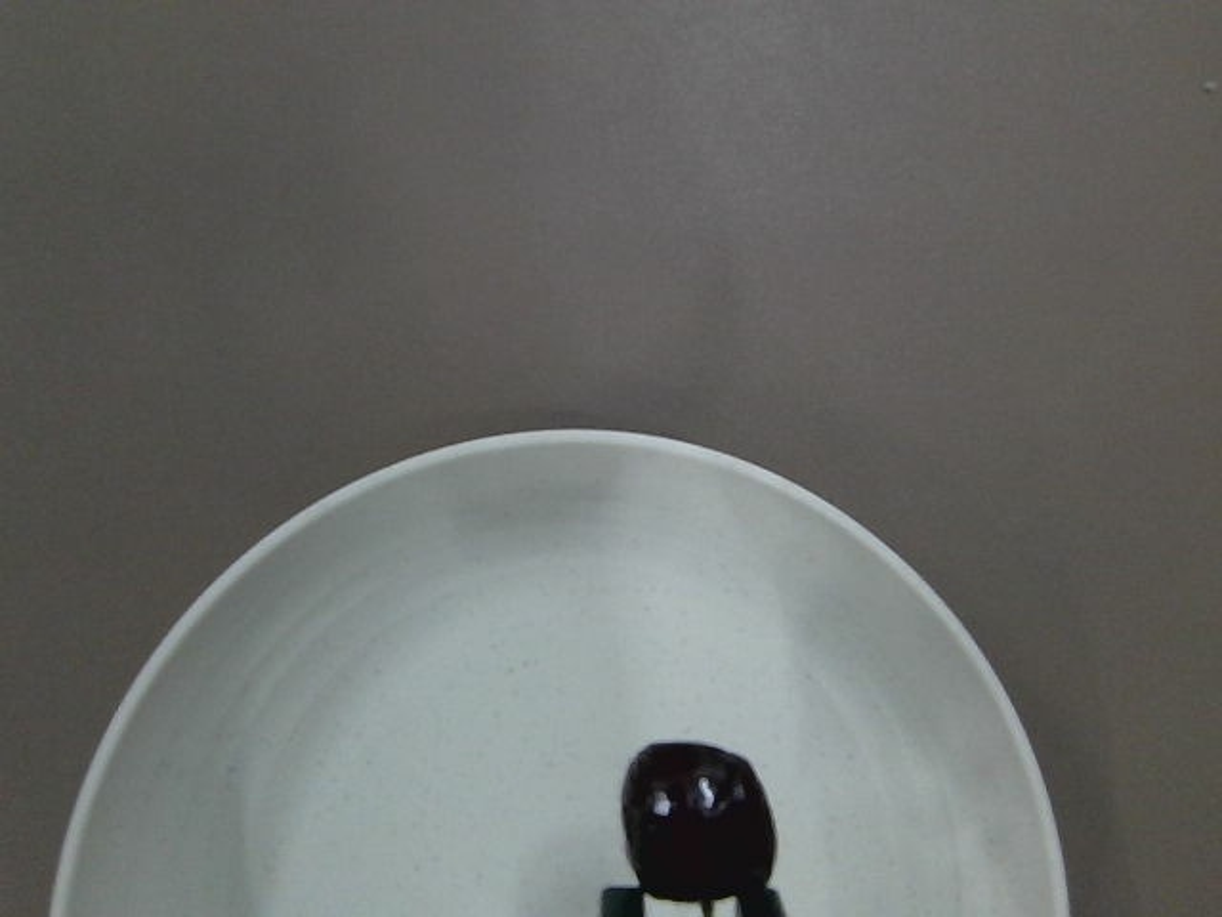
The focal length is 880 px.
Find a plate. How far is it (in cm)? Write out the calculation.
Location: (396, 715)
Edges: (142, 673), (991, 673)
Span in the image = 991 − 142 = 849 px
Physical span ≈ 16.8 cm
Depth = focal length × physical span / span in the image = 880 × 16.8 / 849 = 17.4 cm
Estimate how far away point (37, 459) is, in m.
0.198
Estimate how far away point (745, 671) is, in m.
0.201
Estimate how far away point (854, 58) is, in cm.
23.2
